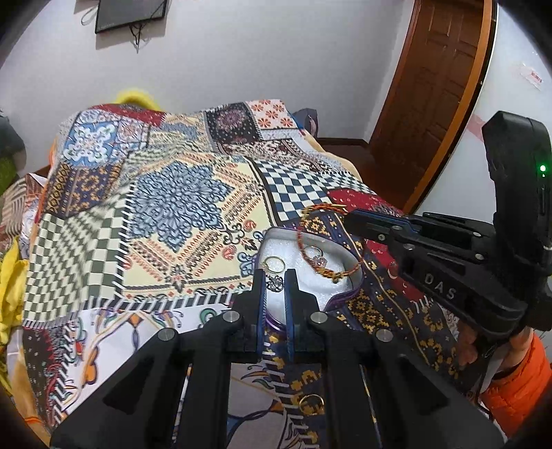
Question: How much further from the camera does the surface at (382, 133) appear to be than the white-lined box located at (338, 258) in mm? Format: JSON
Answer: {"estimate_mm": 1576}

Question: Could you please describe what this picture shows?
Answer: A black gripper holds a reddish loop over a white-lined container with small jewellery-like items, on a bed covered with a patchwork quilt, while a person in an orange sleeve is partly visible at the right.

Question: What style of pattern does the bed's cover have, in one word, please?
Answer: Patchwork

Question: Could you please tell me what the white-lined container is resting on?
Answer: The quilt on the bed

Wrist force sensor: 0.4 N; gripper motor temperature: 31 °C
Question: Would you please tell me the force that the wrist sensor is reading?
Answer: The wrist force sensor reads 0.4 N.

